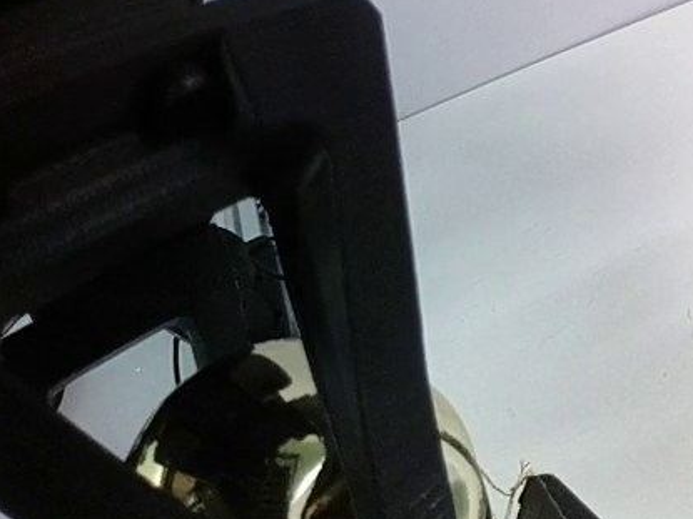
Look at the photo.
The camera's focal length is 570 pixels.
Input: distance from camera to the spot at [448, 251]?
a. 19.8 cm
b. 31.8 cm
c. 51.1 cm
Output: c
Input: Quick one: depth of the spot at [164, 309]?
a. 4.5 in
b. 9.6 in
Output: a
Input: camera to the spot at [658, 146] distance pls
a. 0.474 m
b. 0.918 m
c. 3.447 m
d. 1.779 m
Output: a
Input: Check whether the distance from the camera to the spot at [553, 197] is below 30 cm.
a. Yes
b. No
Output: b
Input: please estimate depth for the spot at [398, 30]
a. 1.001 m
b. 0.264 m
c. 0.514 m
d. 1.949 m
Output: c
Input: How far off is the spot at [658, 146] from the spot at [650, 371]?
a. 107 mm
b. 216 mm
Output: b
